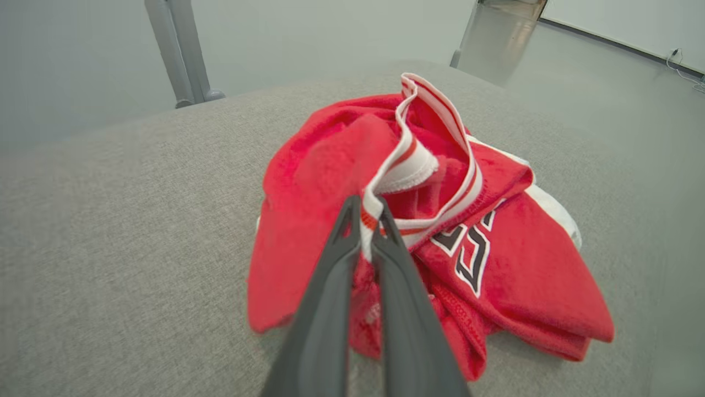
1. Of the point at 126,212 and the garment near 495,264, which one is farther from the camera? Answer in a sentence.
It would be the point at 126,212.
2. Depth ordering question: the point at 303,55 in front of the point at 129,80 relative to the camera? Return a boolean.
false
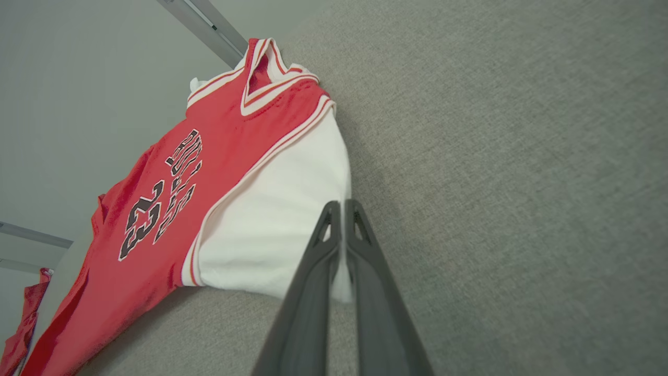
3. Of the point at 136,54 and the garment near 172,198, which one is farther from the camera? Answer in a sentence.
It would be the point at 136,54.
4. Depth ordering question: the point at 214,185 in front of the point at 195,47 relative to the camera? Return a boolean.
true
